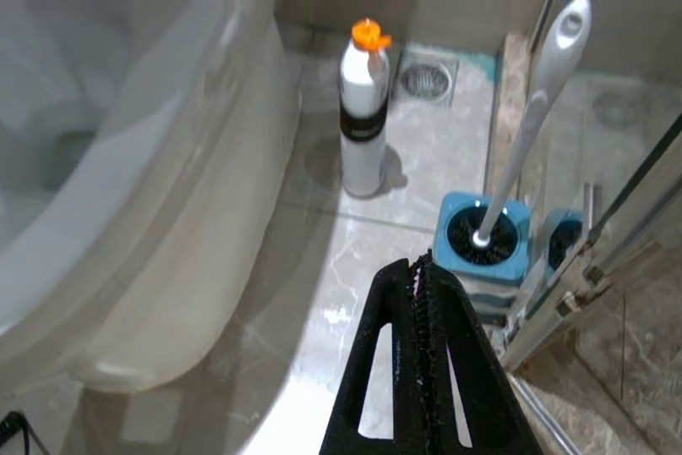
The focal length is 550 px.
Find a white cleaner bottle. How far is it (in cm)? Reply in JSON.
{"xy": [362, 68], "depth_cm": 58.8}
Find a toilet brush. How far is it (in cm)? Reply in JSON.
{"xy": [482, 225], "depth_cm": 56.8}
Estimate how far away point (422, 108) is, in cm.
84.3
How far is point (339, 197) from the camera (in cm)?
77.4
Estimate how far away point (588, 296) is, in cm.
43.1
